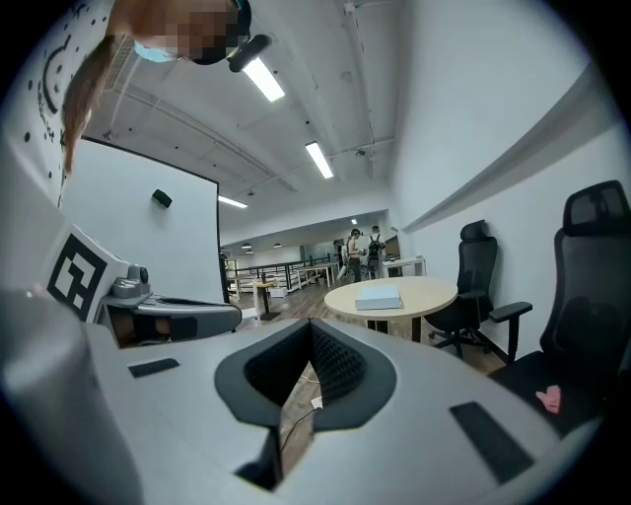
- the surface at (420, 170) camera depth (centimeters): 163
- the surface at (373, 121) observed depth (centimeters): 192
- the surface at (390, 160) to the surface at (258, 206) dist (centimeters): 458
